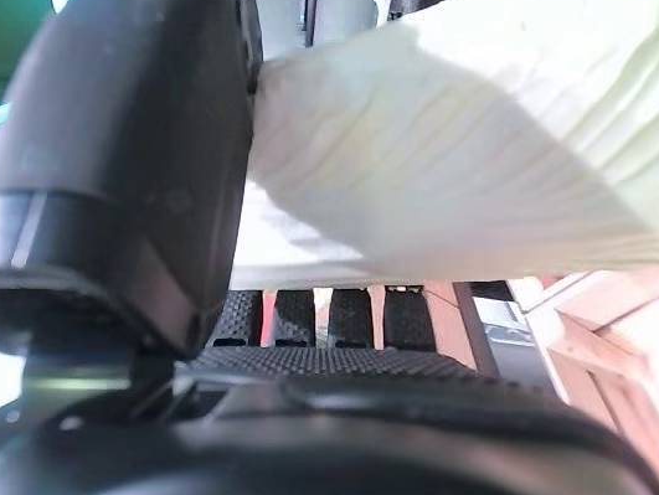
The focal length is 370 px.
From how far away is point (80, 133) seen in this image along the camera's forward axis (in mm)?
49

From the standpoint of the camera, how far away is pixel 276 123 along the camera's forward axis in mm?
85

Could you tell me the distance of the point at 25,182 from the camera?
46 mm

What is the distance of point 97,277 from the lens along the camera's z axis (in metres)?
0.04

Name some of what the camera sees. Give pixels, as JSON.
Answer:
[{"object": "pale stem", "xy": [469, 153]}]

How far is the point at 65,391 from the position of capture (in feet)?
0.16

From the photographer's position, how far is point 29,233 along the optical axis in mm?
43
